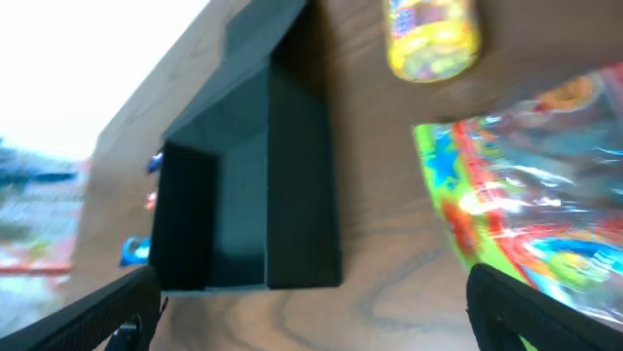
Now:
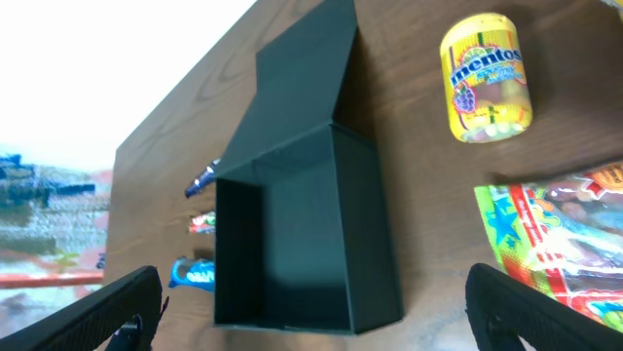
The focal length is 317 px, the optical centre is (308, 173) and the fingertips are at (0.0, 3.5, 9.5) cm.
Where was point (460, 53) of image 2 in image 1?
out of view
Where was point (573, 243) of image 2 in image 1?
[515, 175]
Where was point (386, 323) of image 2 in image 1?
[319, 287]
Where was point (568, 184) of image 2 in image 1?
[514, 110]
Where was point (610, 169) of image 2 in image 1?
[557, 88]
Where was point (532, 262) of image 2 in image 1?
[472, 204]
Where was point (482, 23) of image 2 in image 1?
out of view
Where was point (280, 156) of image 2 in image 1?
[223, 112]
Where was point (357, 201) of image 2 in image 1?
[293, 150]
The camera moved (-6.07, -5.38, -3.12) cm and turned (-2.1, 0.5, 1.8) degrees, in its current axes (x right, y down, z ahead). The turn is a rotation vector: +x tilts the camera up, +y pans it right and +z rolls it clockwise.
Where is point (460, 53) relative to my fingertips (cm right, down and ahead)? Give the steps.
In image 1: out of view, so can't triangulate
Depth ~ 24.6 cm
Right of the camera ~ 11.9 cm
Down from the camera ~ -9.5 cm
From the fingertips = (right, down, depth) - fingertips = (11.9, -9.5, 24.6) - (0.0, 3.5, 9.5) = (11.9, -13.0, 15.1) cm
Between the fingers? no
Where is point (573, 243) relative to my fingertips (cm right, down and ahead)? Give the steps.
In image 1: (515, 175)
Lens distortion: small
Without the rotation = (515, 175) rotated by (2.1, -0.5, -1.8) degrees = (511, 157)
Parallax in y = 157 - 243 = -86 px
Pixels from centre = 157 - 173 = -16 px
Depth = (focal length * move down - pixels from centre * move ahead) / parallax = (317 * (-5.38) - (-16) * (-3.12)) / (-86) = (-1705.46 - 49.92) / (-86) = -1755.38 / (-86) = 20.4 cm
Right of the camera ~ 17.3 cm
Down from the camera ~ 4.5 cm
From the fingertips = (right, down, depth) - fingertips = (17.3, 4.5, 20.4) - (0.0, 3.5, 9.5) = (17.3, 1.0, 10.9) cm
Between the fingers? no
